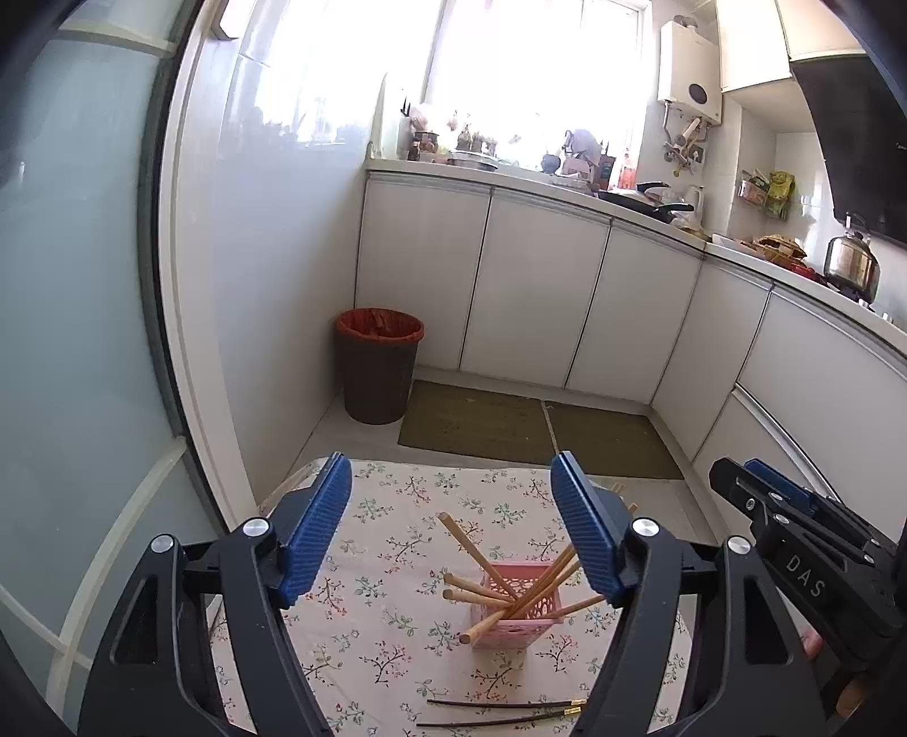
Input: How long is the brown bin in reality (millimeters)?
Output: 372 mm
Input: Before I do anything, I need to know how wide the brown bin is. (in millimeters)
Output: 238 mm
Input: Which object, the pink holder or the brown bin, has more distance to the camera?
Output: The brown bin
